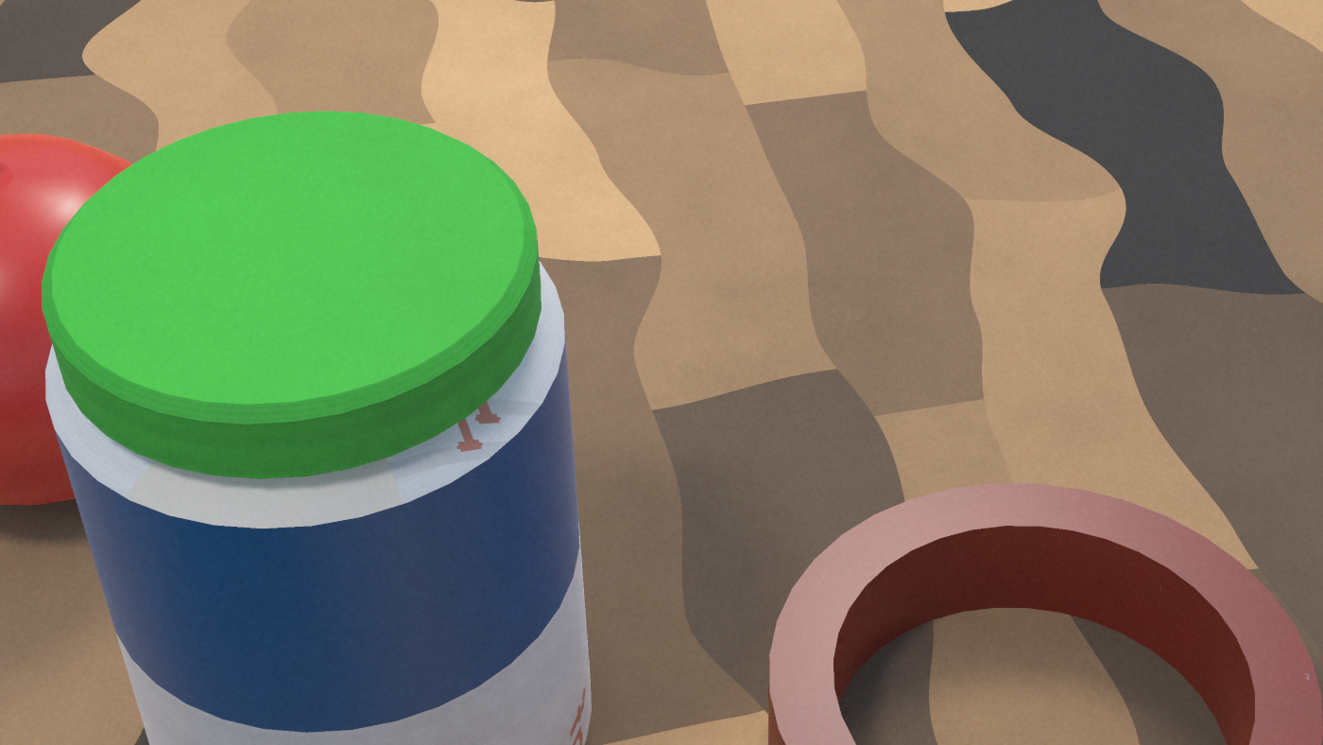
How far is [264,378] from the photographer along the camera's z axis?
301 millimetres

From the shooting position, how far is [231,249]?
324 millimetres

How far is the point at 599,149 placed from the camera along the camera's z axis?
0.545 metres

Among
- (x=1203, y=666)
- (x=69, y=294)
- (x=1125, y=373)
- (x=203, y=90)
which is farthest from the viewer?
(x=203, y=90)

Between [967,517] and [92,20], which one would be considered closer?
[967,517]

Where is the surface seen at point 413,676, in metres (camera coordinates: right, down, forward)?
(-0.040, 0.049, 0.334)

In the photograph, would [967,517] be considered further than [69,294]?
Yes

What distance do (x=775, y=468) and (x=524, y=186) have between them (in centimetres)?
12.1

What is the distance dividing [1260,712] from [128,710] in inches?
8.47

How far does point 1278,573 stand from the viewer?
0.428 metres

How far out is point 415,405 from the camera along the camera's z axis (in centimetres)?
30.4

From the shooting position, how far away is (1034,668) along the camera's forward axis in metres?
0.411

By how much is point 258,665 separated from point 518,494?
0.049 meters

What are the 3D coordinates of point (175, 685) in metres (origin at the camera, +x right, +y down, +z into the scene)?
(-0.080, 0.052, 0.342)

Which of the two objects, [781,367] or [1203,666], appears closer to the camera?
[1203,666]

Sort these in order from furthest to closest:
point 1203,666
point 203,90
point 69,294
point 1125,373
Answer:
point 203,90 → point 1125,373 → point 1203,666 → point 69,294

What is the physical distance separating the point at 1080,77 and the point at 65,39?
0.285m

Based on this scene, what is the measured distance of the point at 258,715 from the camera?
0.337 metres

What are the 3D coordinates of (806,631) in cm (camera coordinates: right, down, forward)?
(2.7, 4.8, 38.8)

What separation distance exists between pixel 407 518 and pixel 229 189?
0.213ft

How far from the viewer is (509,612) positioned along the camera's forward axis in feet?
1.117

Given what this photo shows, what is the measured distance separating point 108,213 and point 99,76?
0.261 meters

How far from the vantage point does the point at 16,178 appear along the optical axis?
1.368 ft
